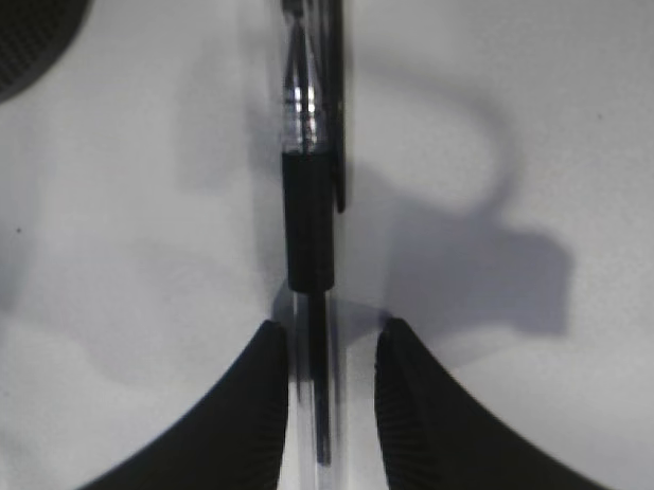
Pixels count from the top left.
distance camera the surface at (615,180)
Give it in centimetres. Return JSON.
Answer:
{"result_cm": 10.5}
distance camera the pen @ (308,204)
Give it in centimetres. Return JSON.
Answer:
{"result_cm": 10.4}
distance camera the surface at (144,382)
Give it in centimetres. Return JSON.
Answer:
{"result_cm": 13.3}
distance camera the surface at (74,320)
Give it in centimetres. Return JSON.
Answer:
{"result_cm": 12.9}
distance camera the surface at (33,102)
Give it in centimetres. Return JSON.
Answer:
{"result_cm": 11.3}
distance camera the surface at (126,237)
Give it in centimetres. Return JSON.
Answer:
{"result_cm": 12.1}
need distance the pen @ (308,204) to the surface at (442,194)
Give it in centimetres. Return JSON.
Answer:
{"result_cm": 2.9}
